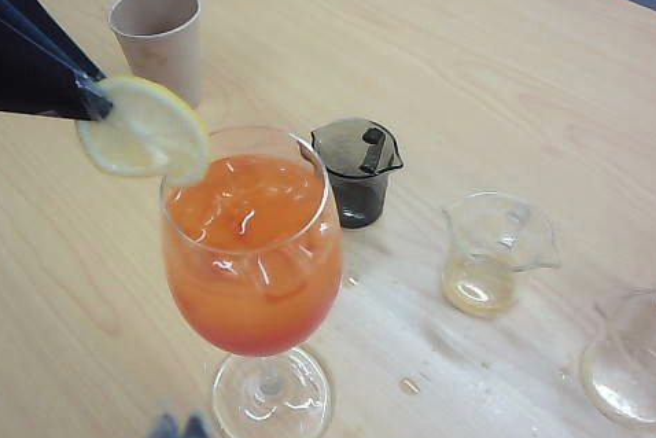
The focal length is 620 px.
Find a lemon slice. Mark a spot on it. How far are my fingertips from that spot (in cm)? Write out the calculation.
Where the fingertips would meet: pixel (182, 427), depth ~ 9.6 cm
Lemon slice: pixel (153, 135), depth ~ 23.3 cm
Ahead = object depth - fingertip depth = 23.3 - 9.6 = 13.7 cm
Right of the fingertips ~ -2.4 cm
Down from the fingertips ~ -5.6 cm
Straight-line distance = sqrt(ahead**2 + right**2 + down**2) = sqrt(13.7**2 + (-2.4)**2 + (-5.6)**2) = 15.0 cm
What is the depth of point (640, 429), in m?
0.355
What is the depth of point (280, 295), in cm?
23.2
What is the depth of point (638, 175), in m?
0.474
